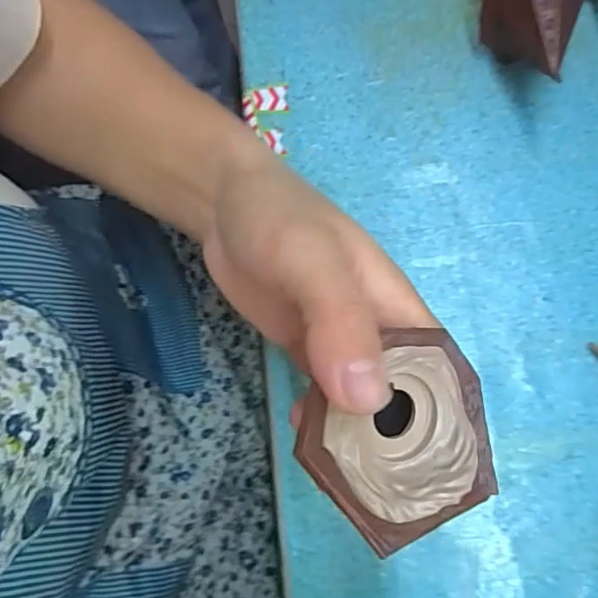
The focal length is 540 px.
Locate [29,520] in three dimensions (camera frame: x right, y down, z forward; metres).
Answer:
(-0.089, 0.074, 0.222)

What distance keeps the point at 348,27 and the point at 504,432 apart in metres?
0.251

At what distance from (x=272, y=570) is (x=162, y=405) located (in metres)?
0.149

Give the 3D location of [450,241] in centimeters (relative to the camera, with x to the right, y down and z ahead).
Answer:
(8.3, -3.1, 28.0)

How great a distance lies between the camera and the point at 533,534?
0.247 meters

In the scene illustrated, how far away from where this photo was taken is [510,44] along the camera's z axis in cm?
27.1

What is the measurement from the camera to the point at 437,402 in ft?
0.599

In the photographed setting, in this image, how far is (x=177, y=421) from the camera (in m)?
0.412

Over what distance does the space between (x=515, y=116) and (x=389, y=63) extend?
0.273 feet

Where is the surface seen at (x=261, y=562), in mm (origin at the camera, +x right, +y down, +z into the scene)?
(-20, 187, 433)

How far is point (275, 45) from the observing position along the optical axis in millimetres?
321

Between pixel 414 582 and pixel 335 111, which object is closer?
pixel 414 582

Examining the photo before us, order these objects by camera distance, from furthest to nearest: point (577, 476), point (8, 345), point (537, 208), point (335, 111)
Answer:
point (335, 111) → point (537, 208) → point (577, 476) → point (8, 345)

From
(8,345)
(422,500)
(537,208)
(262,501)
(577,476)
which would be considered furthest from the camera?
(262,501)

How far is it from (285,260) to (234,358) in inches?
11.34

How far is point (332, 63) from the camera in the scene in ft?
1.026

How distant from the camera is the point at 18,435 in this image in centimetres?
20.0

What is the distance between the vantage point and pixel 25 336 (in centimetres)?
22.5

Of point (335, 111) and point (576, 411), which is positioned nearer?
point (576, 411)

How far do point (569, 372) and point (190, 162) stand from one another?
0.671ft

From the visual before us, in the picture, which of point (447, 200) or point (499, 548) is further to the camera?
point (447, 200)

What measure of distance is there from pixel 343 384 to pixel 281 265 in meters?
0.041

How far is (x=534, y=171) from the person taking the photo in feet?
0.917
